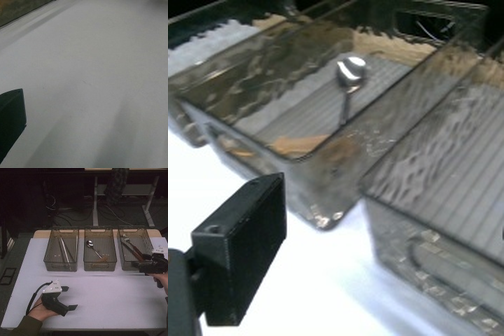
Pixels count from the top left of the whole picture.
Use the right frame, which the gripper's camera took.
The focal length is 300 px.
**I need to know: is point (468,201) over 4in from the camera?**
Yes

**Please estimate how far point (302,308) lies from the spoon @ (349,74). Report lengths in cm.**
My estimate is 25.3cm.

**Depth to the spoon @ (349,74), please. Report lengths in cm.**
I'd estimate 34.8cm.

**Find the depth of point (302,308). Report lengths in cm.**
Roughly 19.1cm.

